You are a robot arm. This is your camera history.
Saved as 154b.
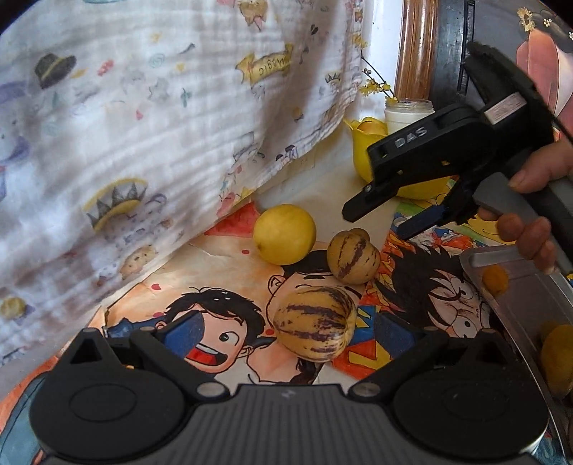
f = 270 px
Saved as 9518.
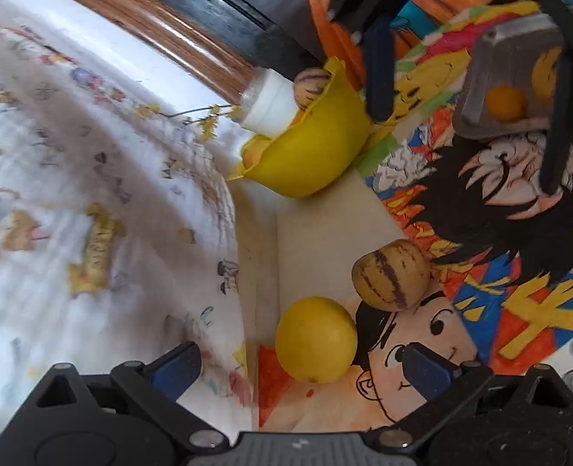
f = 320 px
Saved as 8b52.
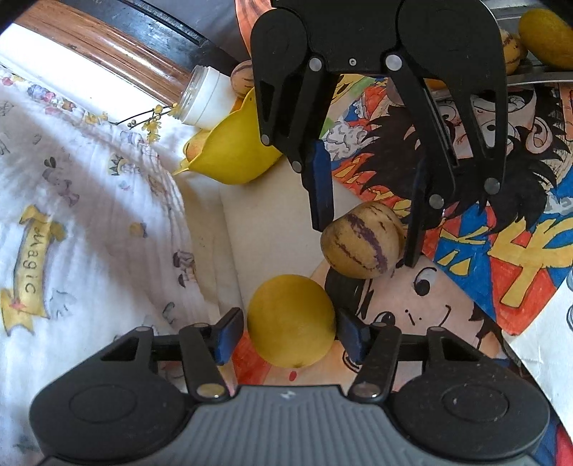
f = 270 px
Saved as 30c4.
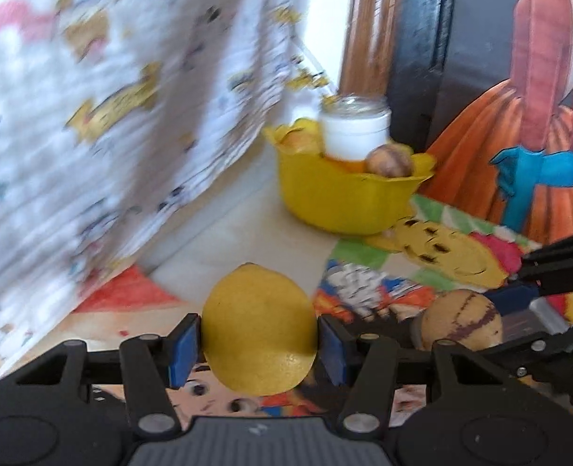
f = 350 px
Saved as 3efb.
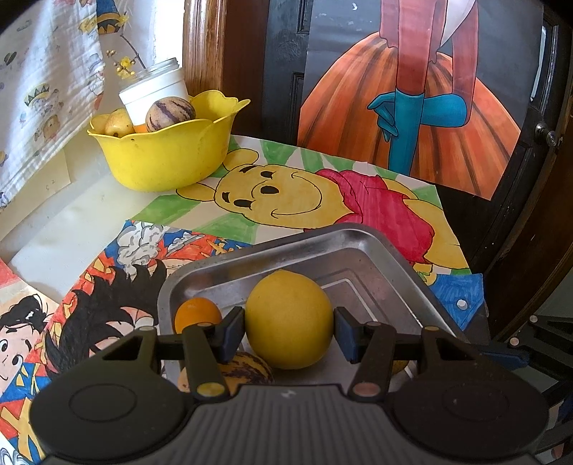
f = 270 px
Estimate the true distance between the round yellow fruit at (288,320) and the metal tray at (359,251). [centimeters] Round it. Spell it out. Thirteen centimetres
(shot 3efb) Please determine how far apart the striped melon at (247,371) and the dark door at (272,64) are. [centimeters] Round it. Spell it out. Sixty-four centimetres
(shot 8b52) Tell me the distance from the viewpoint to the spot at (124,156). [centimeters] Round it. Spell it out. Twenty-four centimetres
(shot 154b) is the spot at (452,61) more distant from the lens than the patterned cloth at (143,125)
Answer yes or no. Yes
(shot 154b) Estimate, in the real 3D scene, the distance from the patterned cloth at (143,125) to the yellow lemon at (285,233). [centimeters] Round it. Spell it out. Fifteen centimetres
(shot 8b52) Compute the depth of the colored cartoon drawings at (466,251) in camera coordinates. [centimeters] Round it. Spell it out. Twelve centimetres
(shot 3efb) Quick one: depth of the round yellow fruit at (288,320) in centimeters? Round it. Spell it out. Thirteen centimetres
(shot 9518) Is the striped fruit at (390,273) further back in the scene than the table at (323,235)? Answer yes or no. No
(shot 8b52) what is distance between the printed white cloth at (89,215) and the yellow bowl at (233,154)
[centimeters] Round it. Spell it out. Eighteen centimetres
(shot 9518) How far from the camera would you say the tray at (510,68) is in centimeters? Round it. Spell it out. Twenty-four centimetres
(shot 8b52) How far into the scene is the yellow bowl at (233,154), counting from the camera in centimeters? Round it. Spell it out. Thirty centimetres
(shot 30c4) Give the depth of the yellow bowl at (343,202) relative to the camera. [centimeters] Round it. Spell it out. Thirty-eight centimetres
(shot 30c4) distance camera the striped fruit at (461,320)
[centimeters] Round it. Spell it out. Sixteen centimetres
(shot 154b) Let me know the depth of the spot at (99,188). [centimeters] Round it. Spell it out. Ten centimetres
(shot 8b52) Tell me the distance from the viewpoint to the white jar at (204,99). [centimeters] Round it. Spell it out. Twenty-seven centimetres
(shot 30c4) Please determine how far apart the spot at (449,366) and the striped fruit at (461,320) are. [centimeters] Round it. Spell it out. Nine centimetres
